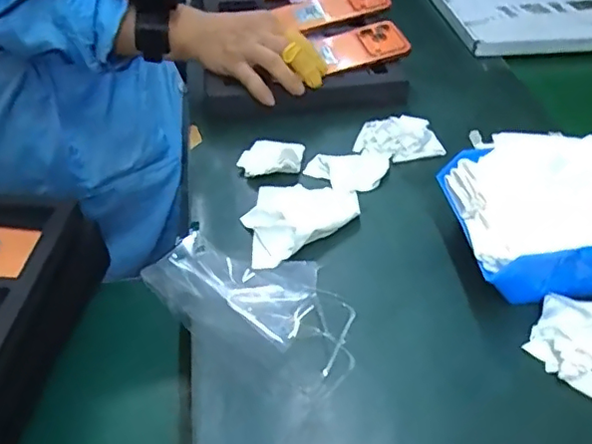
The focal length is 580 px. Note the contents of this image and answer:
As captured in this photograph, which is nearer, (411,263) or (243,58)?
(411,263)

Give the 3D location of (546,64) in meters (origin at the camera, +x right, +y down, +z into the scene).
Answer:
(0.308, -0.194, 0.709)

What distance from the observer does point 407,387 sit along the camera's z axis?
1.307 ft

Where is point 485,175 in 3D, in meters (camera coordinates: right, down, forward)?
(0.152, -0.037, 0.461)

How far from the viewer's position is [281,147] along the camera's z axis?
56.1cm

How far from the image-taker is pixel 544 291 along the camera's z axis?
16.96 inches

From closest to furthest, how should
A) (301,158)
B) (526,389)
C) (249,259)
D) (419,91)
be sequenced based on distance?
1. (526,389)
2. (249,259)
3. (301,158)
4. (419,91)

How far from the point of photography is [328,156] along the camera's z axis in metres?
0.57

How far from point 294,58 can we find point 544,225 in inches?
11.63

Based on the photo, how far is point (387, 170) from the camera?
560 millimetres

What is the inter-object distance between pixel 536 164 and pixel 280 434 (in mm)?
284

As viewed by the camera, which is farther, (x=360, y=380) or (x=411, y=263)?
(x=411, y=263)

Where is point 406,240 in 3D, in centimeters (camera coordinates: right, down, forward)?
(9.6, 1.6, 50.1)

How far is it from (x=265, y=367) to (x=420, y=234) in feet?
0.61

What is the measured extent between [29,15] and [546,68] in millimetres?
591

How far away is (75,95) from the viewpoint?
0.77m

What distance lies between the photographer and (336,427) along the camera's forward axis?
377mm

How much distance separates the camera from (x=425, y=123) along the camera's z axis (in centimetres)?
58.9

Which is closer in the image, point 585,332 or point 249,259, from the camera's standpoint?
point 585,332

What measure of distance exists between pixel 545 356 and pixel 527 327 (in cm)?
2.6

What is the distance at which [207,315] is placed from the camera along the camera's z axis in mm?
444

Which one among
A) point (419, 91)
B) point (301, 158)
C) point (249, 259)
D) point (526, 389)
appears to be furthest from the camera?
point (419, 91)

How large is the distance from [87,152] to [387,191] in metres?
0.45
